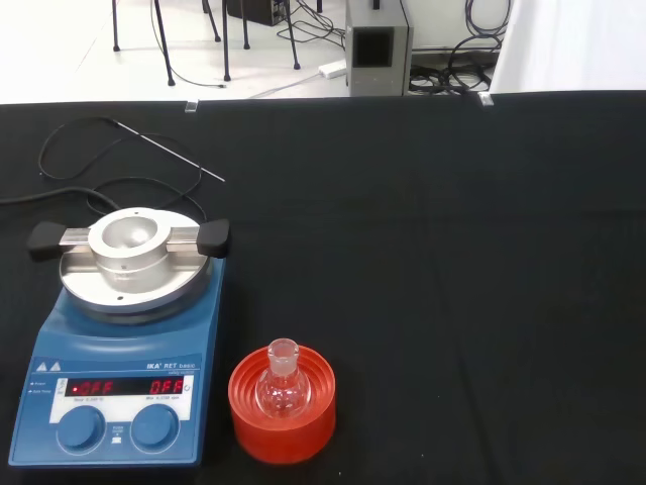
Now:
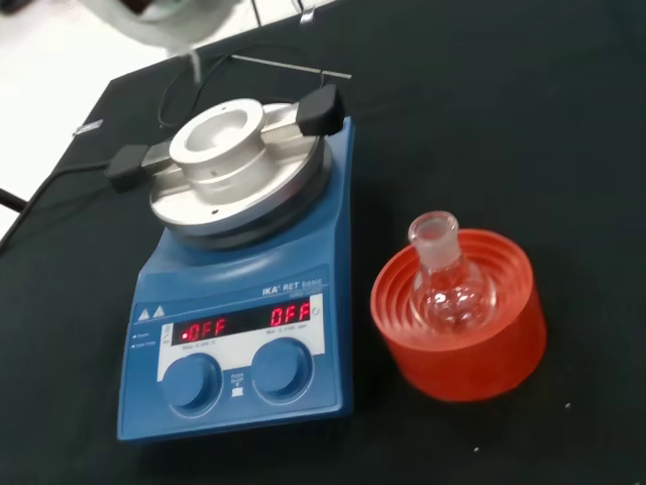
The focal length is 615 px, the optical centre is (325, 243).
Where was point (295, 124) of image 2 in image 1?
[194, 244]
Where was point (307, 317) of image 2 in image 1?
[179, 391]
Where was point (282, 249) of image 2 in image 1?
[166, 334]
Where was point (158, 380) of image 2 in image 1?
[51, 422]
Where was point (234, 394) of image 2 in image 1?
[114, 441]
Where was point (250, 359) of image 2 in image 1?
[132, 417]
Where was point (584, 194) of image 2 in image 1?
[375, 327]
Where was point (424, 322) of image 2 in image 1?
[261, 406]
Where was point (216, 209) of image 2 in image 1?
[121, 296]
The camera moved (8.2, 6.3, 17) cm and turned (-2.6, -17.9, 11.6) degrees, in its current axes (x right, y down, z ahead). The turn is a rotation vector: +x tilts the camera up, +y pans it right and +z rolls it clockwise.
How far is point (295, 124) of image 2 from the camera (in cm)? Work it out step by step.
Match in image 1: (194, 244)
Lens distortion: small
With the camera's turn undone = (194, 244) rotated by (2.6, 17.9, -11.6) degrees = (387, 223)
Disparity in y = 223 − 124 = 99 px
Pixels from centre = 223 − 243 = -20 px
Depth = (focal length × move down − pixels from centre × move ahead) ÷ disparity = (615 × 6.3 − (-20) × 17) ÷ 99 = (3874.5 − (-340)) ÷ 99 = 4214.5 ÷ 99 = 42.6 cm
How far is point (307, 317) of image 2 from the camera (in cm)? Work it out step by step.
Match in image 1: (179, 391)
Lens distortion: small
With the camera's turn undone = (179, 391) rotated by (2.6, 17.9, -11.6) degrees = (402, 366)
Disparity in x = 402 − 307 = 95 px
Pixels from centre = 402 − 325 = 77 px
Depth = (focal length × move right − pixels from centre × move ahead) ÷ disparity = (615 × 8.2 − 77 × 17) ÷ 95 = (5043 − 1309) ÷ 95 = 3734 ÷ 95 = 39.3 cm
